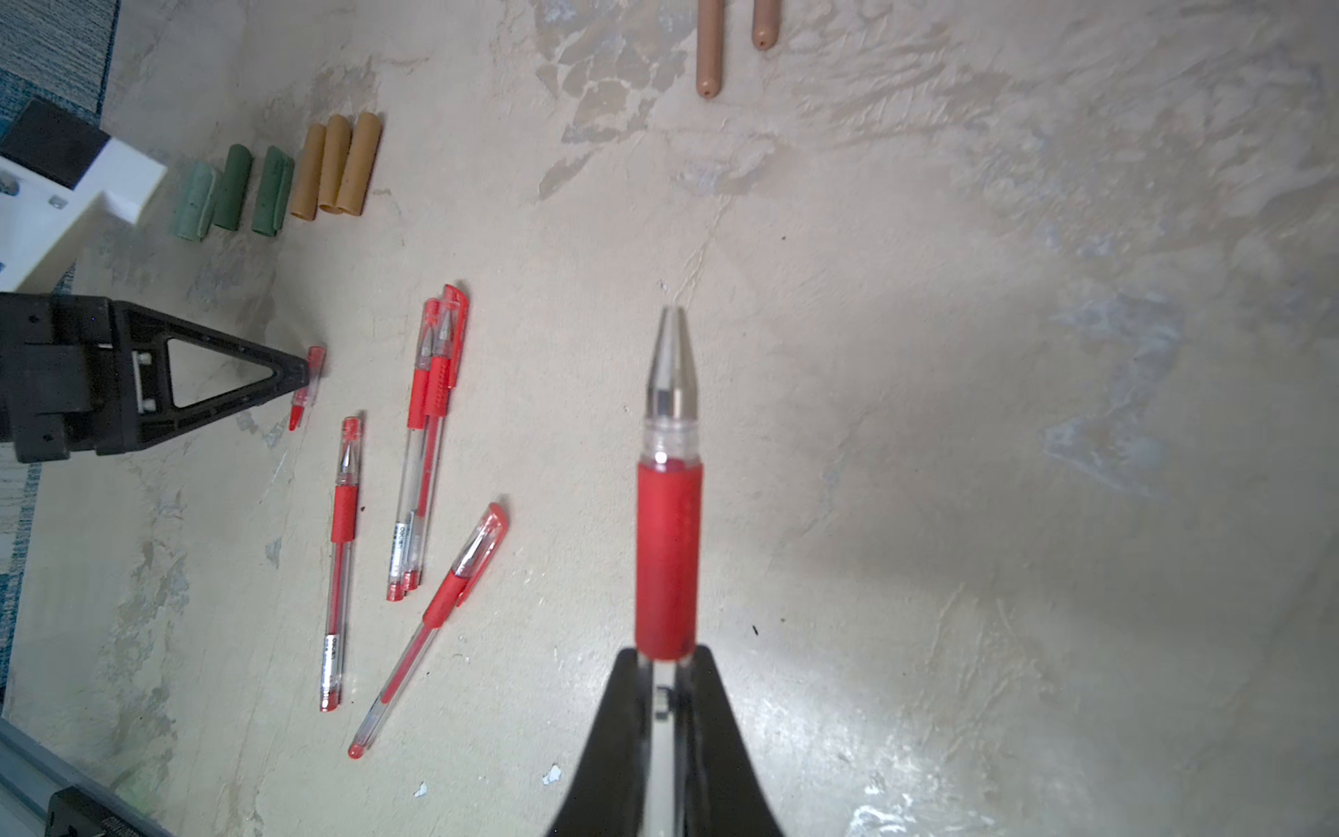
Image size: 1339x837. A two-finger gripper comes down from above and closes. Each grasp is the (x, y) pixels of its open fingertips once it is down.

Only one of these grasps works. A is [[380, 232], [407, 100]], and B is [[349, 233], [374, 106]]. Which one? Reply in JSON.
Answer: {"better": "B", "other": "misses"}

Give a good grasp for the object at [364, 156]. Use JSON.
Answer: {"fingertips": [[350, 229], [378, 109]]}

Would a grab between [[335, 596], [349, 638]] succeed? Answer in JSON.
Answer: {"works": false, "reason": "finger_hits_object"}

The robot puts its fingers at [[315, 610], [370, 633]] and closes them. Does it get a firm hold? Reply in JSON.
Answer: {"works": true}

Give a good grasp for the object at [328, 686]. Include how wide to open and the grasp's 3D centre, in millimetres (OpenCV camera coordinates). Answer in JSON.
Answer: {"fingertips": [[315, 552], [385, 547]], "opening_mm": 58, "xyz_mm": [-178, 73, 268]}

